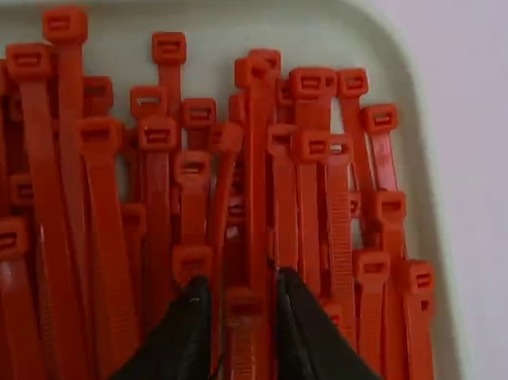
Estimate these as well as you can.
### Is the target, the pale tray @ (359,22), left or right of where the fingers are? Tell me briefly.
That's right.

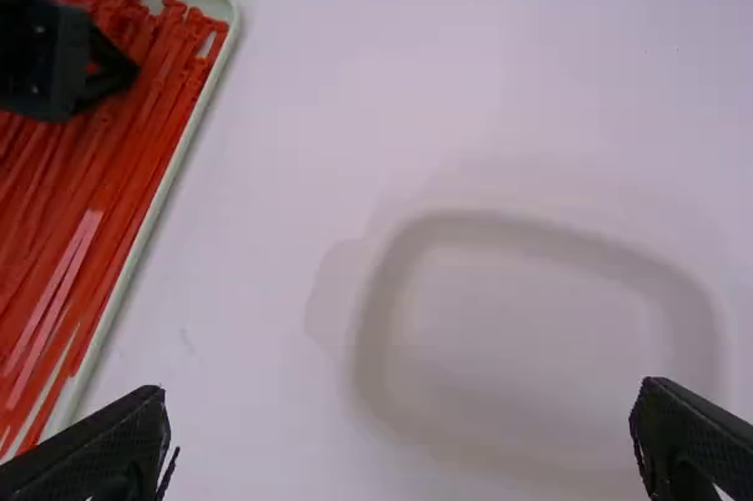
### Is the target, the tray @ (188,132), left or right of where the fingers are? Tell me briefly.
That's left.

